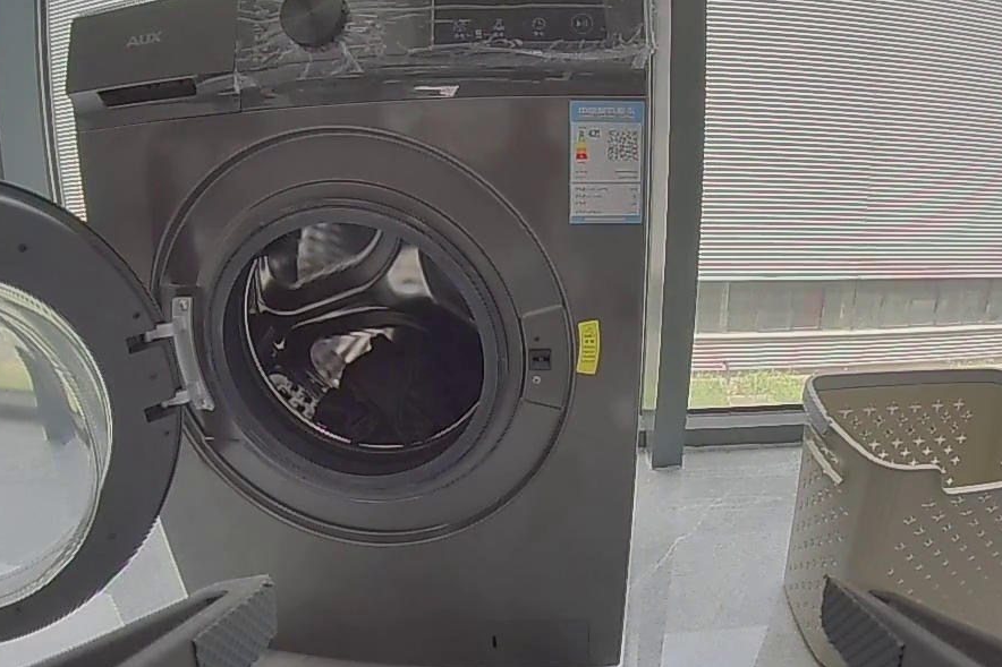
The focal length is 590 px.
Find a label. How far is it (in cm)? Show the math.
Position in the image: (603, 128)
Edge pixels: (607, 100), (607, 222)
Size in pixels = 222 - 100 = 122 px
Actual size ≈ 10.8 cm
Distance = focal length × actual size / size in pixels = 590 × 10.8 / 122 = 52.2 cm
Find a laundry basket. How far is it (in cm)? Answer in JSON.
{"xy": [935, 490], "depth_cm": 54.7}
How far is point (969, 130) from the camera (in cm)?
109.2
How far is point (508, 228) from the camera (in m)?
0.532
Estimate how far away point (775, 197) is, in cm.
114.0
